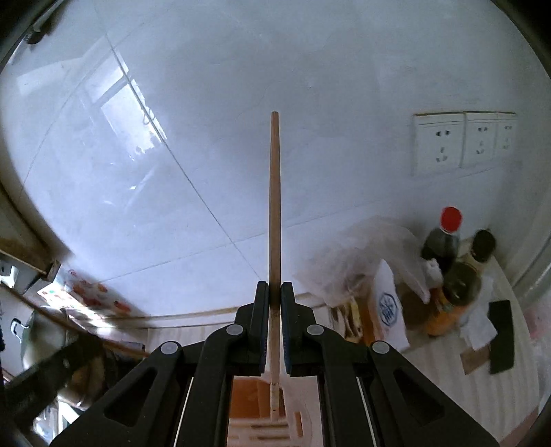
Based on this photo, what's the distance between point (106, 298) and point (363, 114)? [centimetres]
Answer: 69 cm
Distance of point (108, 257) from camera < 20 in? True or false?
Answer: true
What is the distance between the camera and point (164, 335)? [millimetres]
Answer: 492 mm
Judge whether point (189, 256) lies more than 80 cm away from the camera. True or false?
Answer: false
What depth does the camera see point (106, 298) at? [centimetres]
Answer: 43 cm
